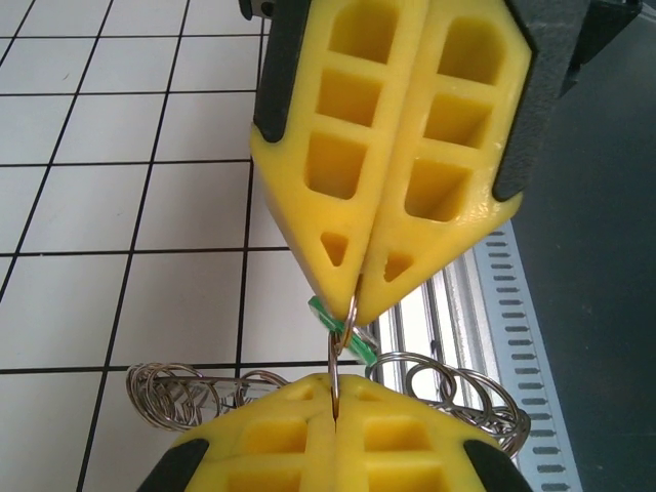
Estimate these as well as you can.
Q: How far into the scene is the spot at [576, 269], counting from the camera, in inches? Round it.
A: 14 in
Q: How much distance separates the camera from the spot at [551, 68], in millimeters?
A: 71 mm
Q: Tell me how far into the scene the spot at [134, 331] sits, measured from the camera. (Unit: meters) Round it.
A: 0.32 m
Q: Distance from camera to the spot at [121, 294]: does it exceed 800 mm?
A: Nope
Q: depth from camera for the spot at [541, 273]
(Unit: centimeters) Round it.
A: 34 cm
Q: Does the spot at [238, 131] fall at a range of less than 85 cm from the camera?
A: Yep
